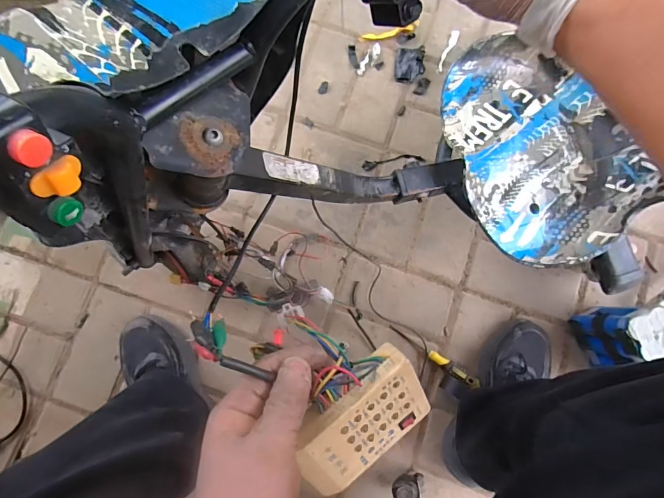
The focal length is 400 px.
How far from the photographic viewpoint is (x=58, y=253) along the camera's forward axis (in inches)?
27.39

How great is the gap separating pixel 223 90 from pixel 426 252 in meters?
0.491

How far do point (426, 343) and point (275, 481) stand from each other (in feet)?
1.630

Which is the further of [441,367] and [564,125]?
[441,367]

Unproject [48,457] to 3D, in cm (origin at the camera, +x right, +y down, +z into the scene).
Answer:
(-25.0, 18.4, 35.6)

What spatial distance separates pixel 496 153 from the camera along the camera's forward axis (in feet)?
1.801

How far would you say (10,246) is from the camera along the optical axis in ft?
2.285

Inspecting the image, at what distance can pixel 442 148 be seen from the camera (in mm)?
572

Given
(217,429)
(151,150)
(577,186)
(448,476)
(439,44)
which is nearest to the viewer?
(217,429)

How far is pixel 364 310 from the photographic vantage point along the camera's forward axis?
0.685 meters

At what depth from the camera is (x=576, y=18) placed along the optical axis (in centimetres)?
22.5

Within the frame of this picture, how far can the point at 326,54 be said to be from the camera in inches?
29.68

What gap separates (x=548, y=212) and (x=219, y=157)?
18.20 inches

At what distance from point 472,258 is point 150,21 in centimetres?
60.1

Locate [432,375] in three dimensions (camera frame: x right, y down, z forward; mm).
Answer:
(167, 210, 670)

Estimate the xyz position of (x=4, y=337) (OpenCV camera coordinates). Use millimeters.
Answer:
(-542, 146, 668)

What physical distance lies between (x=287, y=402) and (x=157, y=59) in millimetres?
209

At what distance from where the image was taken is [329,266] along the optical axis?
699 millimetres

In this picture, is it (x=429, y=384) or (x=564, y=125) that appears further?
(x=429, y=384)

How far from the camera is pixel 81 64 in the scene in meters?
0.190

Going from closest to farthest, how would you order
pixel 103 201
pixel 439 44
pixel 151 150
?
pixel 151 150
pixel 103 201
pixel 439 44

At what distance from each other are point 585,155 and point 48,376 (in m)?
0.907

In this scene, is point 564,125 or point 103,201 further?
point 564,125
